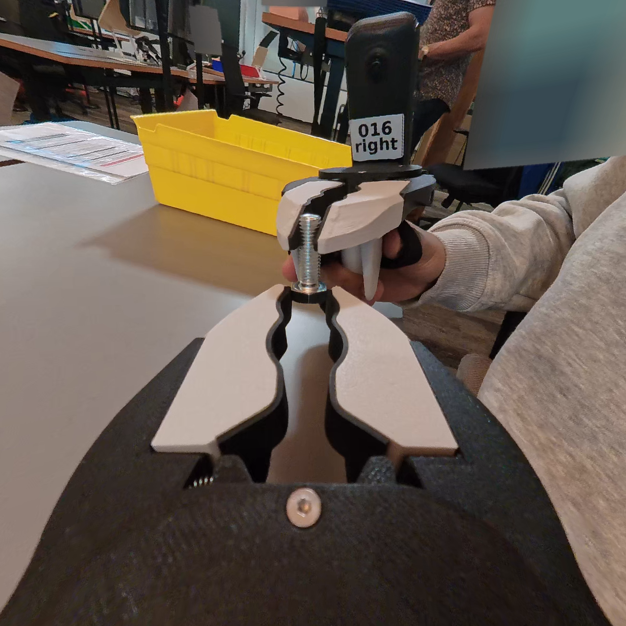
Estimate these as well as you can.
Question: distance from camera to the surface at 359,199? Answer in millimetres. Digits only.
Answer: 135

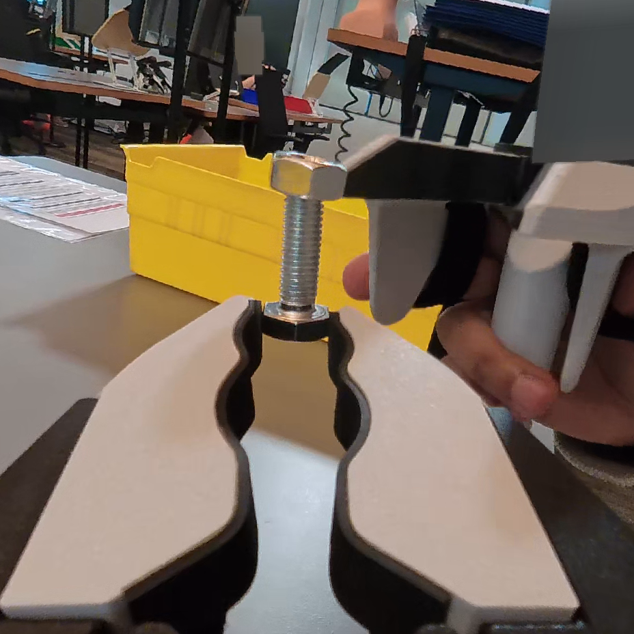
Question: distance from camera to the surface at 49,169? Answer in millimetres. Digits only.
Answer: 772

